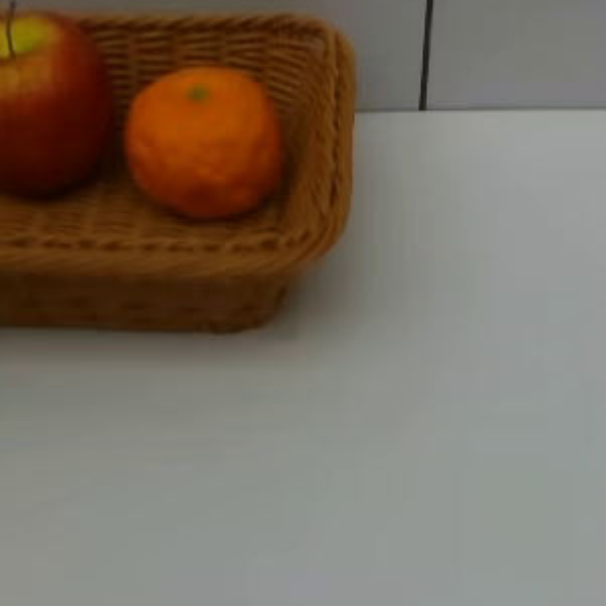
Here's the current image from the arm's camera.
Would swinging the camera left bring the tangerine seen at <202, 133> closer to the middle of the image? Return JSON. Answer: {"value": "yes"}
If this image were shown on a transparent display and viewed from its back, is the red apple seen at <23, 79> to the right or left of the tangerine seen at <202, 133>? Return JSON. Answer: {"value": "right"}
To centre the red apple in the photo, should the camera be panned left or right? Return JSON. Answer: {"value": "left"}
